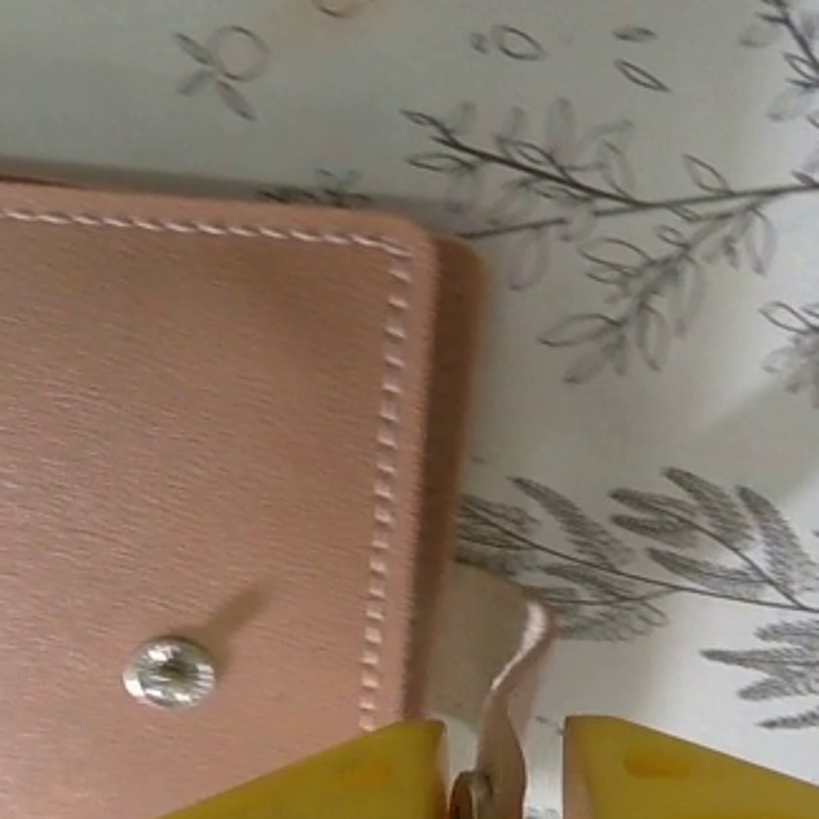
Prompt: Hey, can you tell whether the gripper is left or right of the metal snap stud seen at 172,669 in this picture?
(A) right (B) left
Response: A

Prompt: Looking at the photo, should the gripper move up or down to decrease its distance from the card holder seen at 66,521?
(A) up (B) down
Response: A

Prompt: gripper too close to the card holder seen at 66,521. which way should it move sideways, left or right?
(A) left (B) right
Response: B

